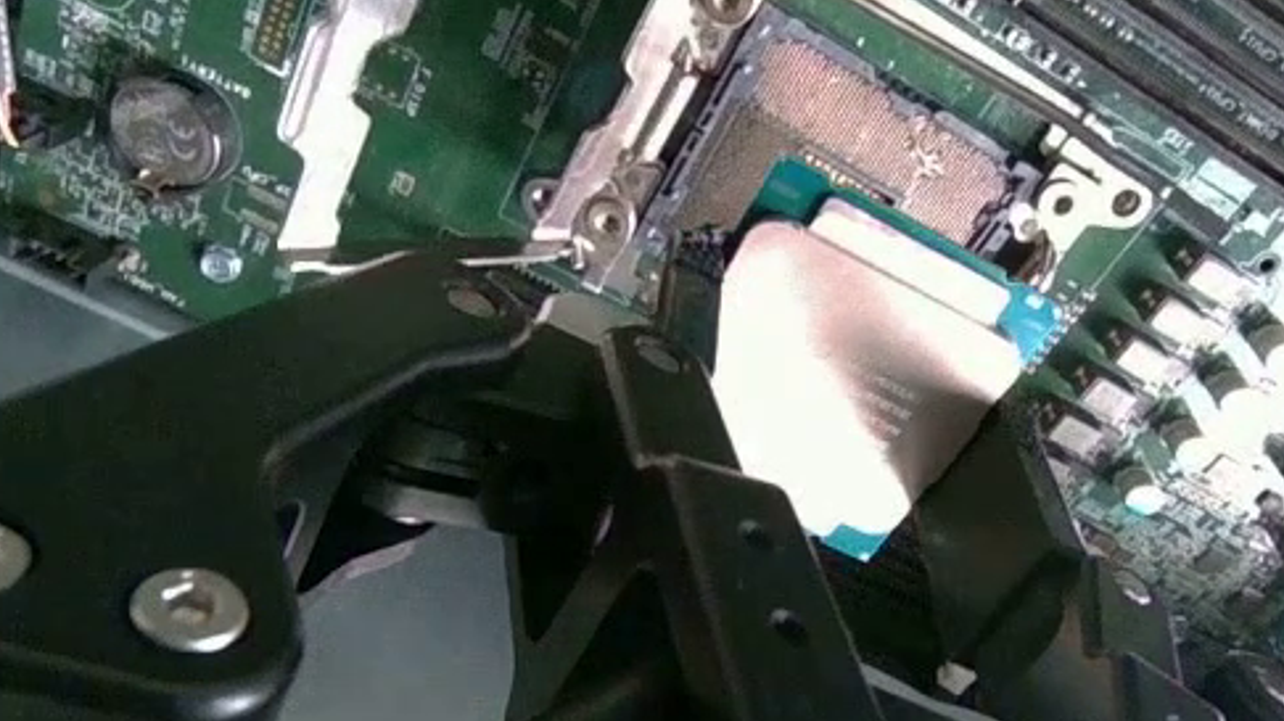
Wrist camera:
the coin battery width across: 24 mm.
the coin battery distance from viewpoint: 189 mm.
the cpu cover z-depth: 185 mm.
